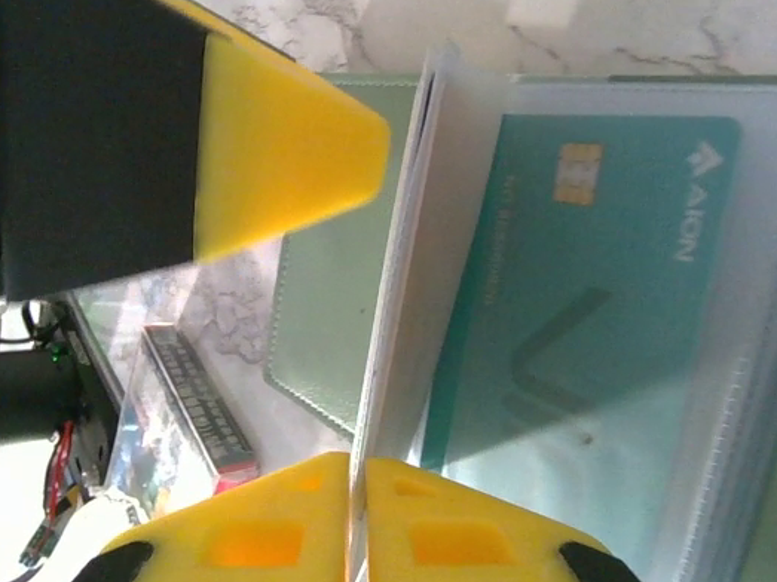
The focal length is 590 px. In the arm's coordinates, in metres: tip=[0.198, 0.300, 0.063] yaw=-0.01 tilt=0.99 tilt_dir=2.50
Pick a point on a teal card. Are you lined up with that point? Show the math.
Teal card: at (580, 300)
Where the gripper would land, going straight down: (498, 451)
Error right in the picture ≈ 0.018 m
Error up in the picture ≈ 0.029 m
Picture right, in the arm's axes = (cos(yaw), sin(yaw)) = (cos(-0.01), sin(-0.01)) = (1.000, -0.010)
Picture up, in the arm's axes = (-sin(yaw), cos(yaw)) = (0.010, 1.000)
Move = error right × picture right + error up × picture up = 0.018 × (1.000, -0.010) + 0.029 × (0.010, 1.000) = (0.018, 0.029) m
Target = tip + move = (0.198, 0.300) + (0.018, 0.029) = (0.216, 0.329) m
Length of the move = √(0.018² + 0.029²) = 0.034 m
Lined up (within 0.02 m)? 0.034 ≥ 0.02, so no
